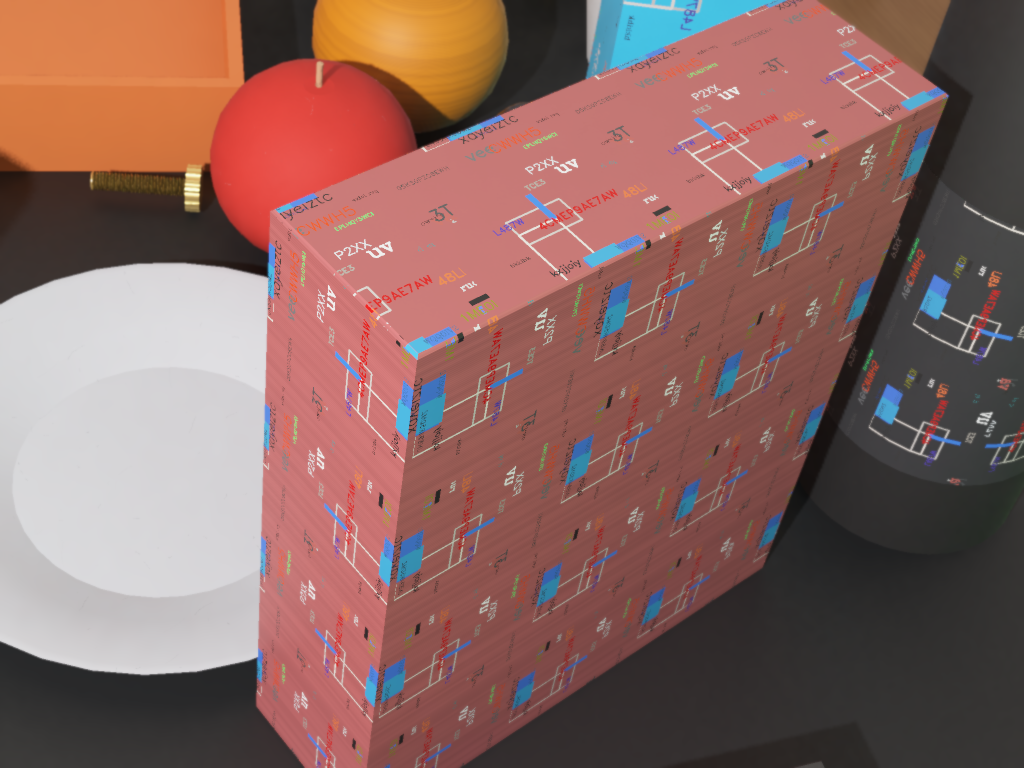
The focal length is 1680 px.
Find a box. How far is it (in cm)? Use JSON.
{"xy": [562, 377], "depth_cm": 40.3}
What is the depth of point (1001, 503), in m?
0.60
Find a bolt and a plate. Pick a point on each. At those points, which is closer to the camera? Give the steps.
Bolt: pixel (155, 185), depth ≈ 67.8 cm
Plate: pixel (133, 468), depth ≈ 58.8 cm
Compare the depths: 58.8 < 67.8
Answer: plate
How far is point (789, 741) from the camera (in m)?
0.55
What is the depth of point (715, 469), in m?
0.51
